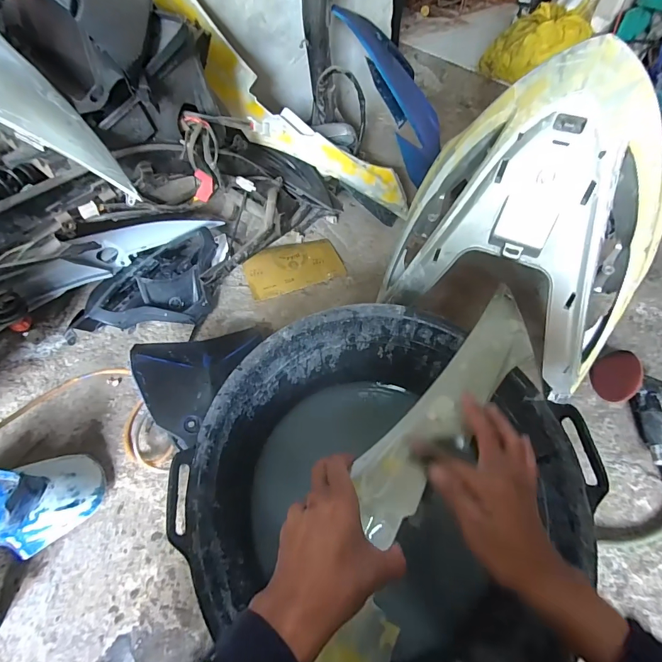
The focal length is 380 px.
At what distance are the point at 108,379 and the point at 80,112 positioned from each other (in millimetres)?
486

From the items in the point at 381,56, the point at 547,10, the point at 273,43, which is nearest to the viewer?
the point at 381,56

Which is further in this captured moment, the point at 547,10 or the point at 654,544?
the point at 547,10

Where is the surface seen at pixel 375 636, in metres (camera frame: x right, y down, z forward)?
(0.035, 0.245, 0.331)

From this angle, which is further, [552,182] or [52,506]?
[52,506]

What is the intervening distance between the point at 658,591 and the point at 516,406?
352mm

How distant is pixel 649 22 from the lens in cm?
104.1

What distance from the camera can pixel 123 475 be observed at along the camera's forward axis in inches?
25.91

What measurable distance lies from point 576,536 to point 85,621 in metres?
0.645

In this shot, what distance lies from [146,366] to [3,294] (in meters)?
0.318

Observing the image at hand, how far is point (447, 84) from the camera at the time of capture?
1.357m

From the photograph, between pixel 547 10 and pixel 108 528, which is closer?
pixel 108 528

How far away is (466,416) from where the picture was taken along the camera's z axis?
406 millimetres

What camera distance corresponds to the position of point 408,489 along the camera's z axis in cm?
37.9

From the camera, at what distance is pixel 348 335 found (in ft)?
2.006

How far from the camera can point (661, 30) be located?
102.6 cm

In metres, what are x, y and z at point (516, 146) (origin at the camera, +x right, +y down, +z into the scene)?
(0.252, -0.253, 0.505)

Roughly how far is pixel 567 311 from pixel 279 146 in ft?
2.164

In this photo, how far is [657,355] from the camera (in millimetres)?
771

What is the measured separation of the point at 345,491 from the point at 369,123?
3.997 ft

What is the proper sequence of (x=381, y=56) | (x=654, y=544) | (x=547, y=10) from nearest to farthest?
1. (x=654, y=544)
2. (x=381, y=56)
3. (x=547, y=10)

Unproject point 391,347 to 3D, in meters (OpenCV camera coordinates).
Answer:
(0.096, 0.022, 0.622)

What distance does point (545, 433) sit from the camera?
1.587 feet
